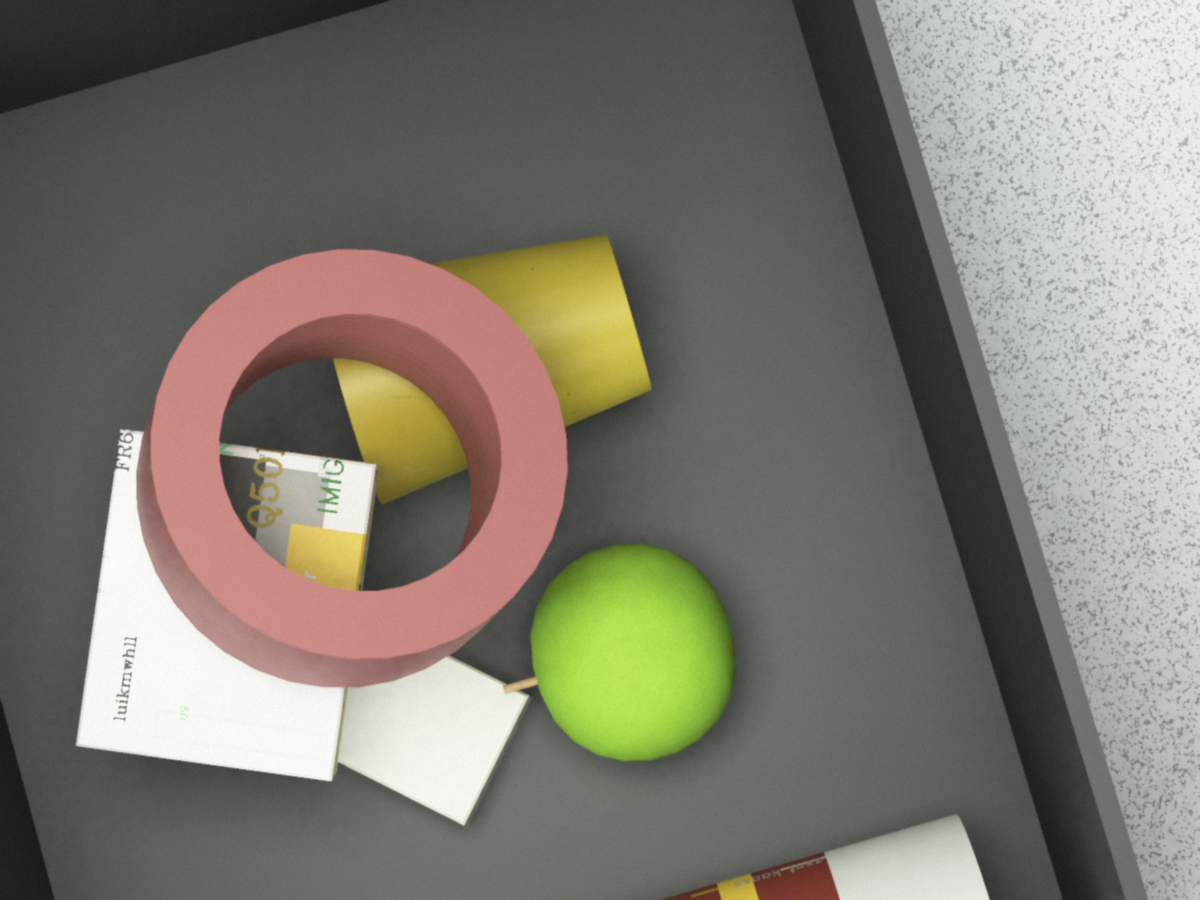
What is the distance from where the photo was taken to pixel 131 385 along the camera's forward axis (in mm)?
1076

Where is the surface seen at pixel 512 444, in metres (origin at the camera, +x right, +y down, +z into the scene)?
(-0.024, -0.001, 0.952)

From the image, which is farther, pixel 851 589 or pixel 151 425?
pixel 851 589

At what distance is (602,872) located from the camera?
1.056 meters

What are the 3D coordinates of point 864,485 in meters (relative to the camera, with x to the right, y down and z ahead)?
(0.080, 0.011, 1.066)

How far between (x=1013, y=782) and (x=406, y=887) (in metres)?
0.184

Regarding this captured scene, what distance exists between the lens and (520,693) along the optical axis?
3.421ft

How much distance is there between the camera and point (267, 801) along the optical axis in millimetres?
1062

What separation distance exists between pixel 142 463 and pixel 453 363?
0.088 m

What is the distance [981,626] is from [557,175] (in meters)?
0.187

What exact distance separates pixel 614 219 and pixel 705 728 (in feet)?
0.533

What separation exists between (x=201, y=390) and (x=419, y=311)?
0.208 feet

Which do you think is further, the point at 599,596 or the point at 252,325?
the point at 599,596

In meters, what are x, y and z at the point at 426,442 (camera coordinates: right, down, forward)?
(-0.050, -0.002, 1.015)

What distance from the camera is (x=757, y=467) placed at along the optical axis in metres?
1.068

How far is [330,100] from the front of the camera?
3.554ft

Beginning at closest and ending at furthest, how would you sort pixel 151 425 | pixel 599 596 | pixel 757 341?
pixel 151 425 < pixel 599 596 < pixel 757 341

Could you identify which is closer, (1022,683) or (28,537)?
(1022,683)

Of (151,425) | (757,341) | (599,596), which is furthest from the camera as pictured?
(757,341)

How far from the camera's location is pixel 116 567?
983 millimetres

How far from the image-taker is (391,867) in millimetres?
1058

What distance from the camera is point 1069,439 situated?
3.508 feet

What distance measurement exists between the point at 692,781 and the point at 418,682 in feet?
0.289
